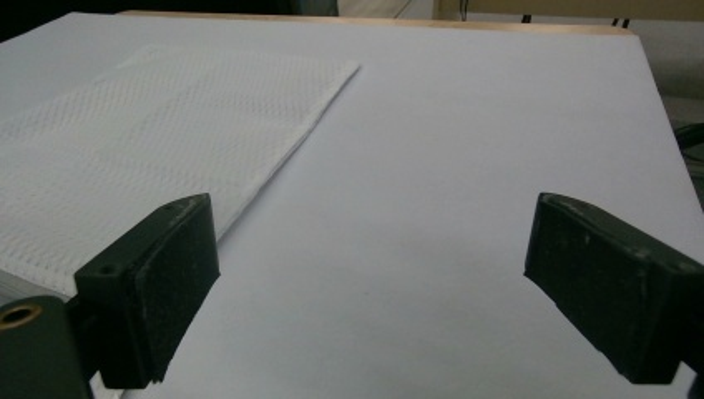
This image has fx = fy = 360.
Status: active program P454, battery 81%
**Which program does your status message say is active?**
P454

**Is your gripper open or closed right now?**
It's open.

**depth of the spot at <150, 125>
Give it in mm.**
316 mm

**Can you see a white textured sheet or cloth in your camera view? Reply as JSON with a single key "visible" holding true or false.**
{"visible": true}

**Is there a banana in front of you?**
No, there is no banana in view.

